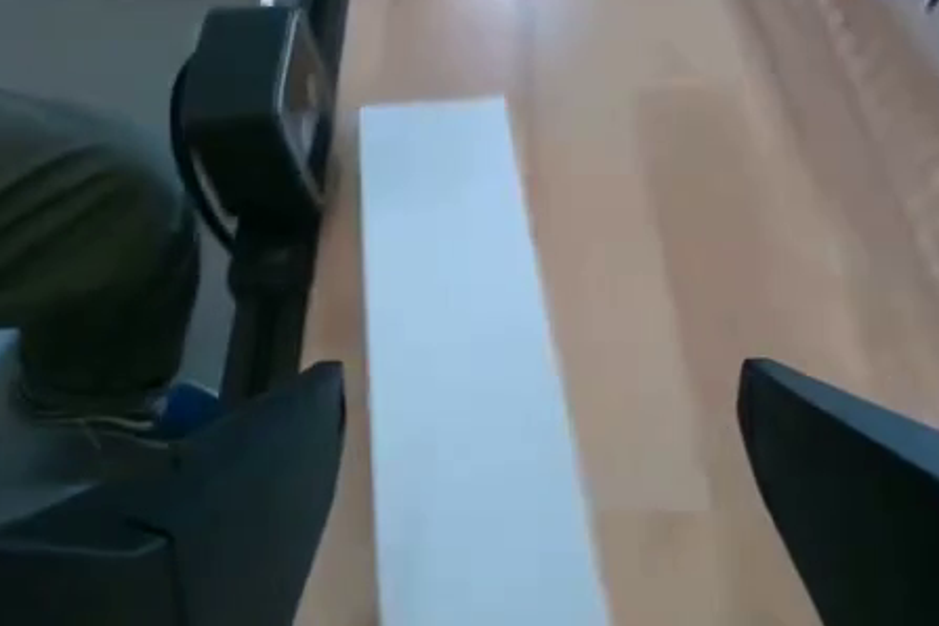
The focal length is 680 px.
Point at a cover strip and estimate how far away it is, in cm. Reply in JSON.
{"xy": [465, 389], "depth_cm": 20.1}
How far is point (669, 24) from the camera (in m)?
0.291
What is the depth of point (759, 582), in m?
0.180
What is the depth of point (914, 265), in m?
0.233
